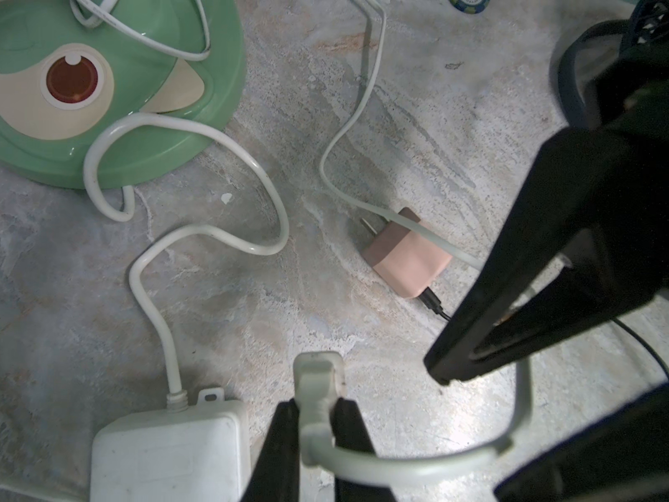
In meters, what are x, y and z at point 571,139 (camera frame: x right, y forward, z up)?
(0.066, 0.084, 0.029)

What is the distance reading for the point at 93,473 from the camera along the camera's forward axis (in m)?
0.137

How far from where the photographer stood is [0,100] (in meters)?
0.168

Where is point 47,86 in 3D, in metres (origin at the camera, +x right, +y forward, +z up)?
(-0.188, 0.172, 0.101)

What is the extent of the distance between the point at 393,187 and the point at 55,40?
0.252 metres

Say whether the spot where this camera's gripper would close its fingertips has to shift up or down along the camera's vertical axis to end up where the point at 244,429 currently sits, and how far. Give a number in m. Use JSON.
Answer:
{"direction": "down", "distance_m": 0.047}

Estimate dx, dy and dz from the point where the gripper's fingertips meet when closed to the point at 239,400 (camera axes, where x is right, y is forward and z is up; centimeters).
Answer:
(-5.7, 8.6, -4.0)

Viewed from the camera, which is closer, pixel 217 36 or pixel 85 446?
pixel 85 446

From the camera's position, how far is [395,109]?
244mm

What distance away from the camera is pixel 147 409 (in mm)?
171

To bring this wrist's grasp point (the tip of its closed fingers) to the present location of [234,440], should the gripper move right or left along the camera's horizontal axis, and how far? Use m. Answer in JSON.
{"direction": "left", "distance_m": 0.049}

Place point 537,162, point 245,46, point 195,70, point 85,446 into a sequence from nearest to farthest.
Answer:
point 537,162, point 85,446, point 195,70, point 245,46

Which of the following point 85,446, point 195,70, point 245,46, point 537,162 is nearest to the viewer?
point 537,162

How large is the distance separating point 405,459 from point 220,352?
148mm

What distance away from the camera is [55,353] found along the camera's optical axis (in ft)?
0.558

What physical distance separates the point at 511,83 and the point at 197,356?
336 mm

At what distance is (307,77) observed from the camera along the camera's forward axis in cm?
24.0

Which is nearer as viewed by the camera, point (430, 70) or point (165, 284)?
point (165, 284)

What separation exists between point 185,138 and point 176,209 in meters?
0.048

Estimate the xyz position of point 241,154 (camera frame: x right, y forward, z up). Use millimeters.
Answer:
(-66, 195, 64)

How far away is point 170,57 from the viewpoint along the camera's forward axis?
193 mm

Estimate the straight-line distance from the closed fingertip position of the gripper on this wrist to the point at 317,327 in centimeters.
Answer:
10.3

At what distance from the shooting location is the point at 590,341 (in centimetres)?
22.3

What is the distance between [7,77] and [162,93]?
94 mm

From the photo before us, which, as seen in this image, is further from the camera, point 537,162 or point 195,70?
point 195,70

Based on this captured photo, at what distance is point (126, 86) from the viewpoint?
183 mm

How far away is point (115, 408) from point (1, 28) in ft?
0.803
